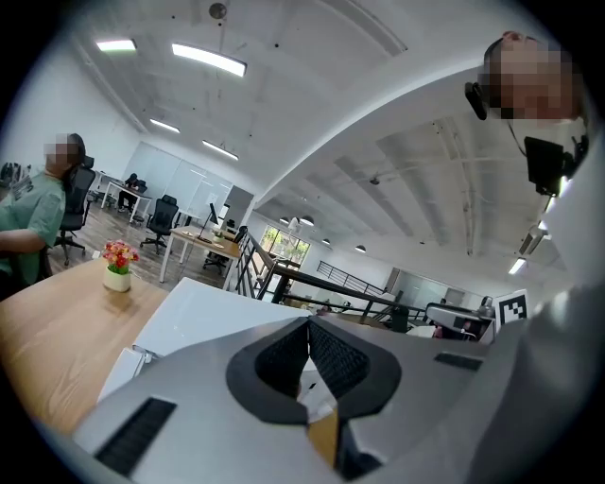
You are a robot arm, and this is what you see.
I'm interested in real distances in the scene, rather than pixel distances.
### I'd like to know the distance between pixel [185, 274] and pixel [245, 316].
8.3 ft

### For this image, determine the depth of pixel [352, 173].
10.4 ft

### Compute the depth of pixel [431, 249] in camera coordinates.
13.5 ft

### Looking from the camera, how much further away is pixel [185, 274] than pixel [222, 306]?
5.5 ft

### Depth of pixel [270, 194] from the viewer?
11.2 ft

